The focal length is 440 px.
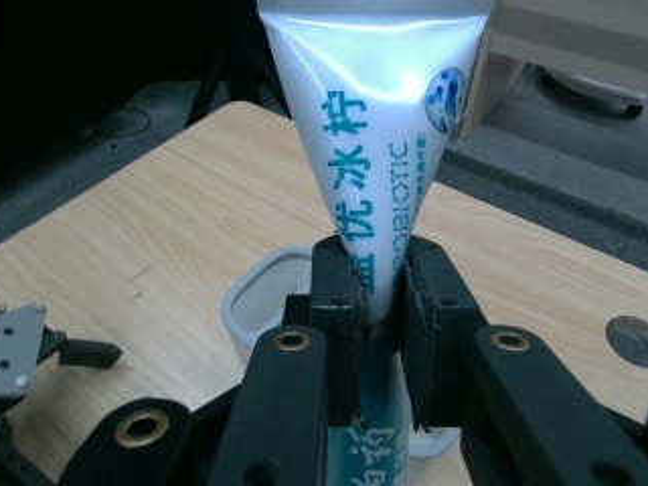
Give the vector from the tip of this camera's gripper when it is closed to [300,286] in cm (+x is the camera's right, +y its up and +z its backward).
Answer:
(-2.8, -2.2, -19.7)

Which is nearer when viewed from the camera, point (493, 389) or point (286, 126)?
point (493, 389)

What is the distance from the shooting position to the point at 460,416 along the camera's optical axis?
0.079m

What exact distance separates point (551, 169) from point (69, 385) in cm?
145.2

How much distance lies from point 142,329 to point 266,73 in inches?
49.06

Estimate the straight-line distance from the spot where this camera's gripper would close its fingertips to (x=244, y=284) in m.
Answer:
0.171

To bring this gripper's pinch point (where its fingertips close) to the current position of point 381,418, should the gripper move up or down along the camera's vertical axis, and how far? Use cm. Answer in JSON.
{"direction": "down", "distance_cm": 3.2}

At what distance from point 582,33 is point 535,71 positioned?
0.736 meters

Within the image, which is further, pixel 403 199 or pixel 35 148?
pixel 35 148

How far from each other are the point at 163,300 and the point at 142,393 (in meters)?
0.086

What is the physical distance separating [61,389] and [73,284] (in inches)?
4.16

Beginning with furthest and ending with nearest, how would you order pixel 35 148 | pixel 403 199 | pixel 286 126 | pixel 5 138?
1. pixel 35 148
2. pixel 5 138
3. pixel 286 126
4. pixel 403 199

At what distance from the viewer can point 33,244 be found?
1.473 feet

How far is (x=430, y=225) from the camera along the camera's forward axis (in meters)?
0.452

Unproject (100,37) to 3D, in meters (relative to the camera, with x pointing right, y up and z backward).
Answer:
(-0.690, 0.636, -1.367)

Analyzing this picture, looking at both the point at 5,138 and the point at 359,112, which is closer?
the point at 359,112

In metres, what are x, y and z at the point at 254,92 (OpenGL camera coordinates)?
(-0.241, 0.524, -1.531)

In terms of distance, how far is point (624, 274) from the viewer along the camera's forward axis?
15.96 inches

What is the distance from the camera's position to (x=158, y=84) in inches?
72.60

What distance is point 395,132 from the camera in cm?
7.8

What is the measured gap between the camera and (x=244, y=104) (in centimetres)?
61.4

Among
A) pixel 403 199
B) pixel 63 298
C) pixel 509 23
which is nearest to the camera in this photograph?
pixel 403 199

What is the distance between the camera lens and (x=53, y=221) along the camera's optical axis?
1.537 feet

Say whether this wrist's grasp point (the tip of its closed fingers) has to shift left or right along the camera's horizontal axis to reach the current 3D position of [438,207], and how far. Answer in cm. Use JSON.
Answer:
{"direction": "right", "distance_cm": 11.2}

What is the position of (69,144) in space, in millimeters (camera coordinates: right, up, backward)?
(-903, 350, -1578)

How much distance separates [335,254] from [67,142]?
5.417ft

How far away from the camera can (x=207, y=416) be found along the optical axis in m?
0.066
